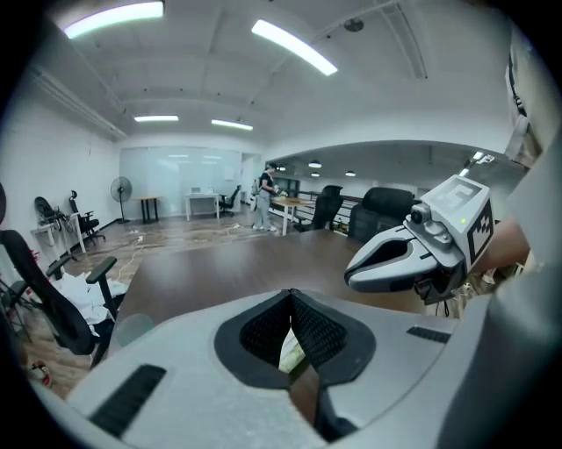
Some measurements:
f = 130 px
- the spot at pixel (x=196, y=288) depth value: 0.35 meters.
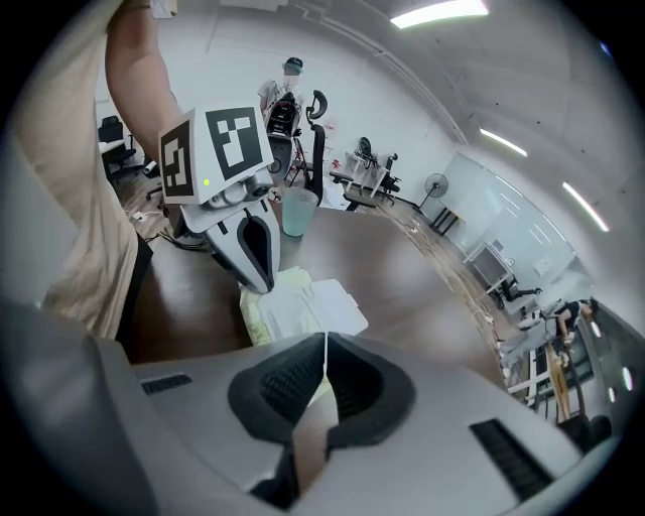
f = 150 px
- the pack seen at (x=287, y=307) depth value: 0.18 meters.
